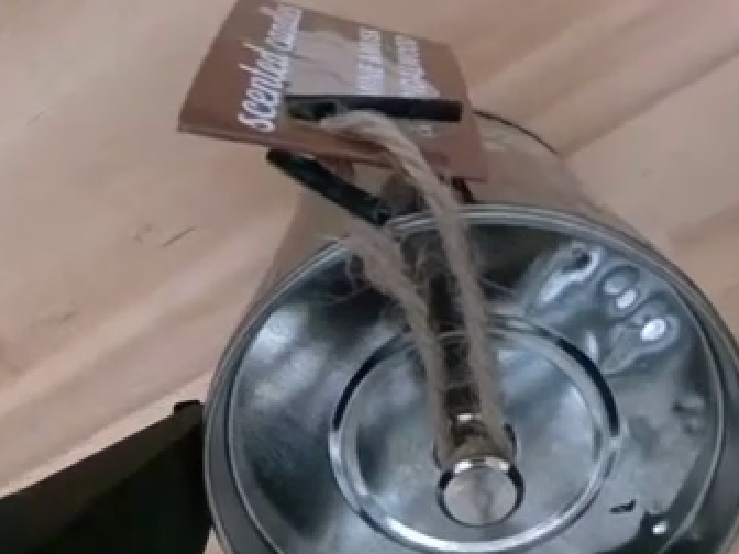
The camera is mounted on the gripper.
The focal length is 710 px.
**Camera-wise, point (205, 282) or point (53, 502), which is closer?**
point (53, 502)

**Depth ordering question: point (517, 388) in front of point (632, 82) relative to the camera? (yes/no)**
yes

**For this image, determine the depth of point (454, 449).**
3.5 inches

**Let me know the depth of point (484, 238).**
3.4 inches

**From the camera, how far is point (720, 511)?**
3.6 inches

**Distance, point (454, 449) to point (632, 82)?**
4.4 inches

